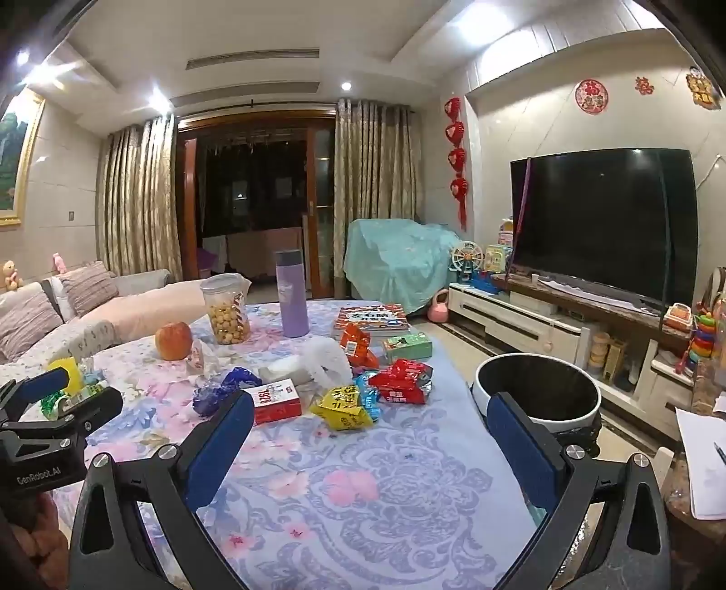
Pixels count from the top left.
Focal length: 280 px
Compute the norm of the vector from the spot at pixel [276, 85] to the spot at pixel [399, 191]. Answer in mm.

1735 millimetres

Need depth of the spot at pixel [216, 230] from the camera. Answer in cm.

308.1 centimetres

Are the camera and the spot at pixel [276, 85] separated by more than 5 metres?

nope

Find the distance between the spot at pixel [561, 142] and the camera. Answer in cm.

120.2 centimetres

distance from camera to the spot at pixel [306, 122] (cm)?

266.3 centimetres

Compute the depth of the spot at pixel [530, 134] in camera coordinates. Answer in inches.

55.6 inches

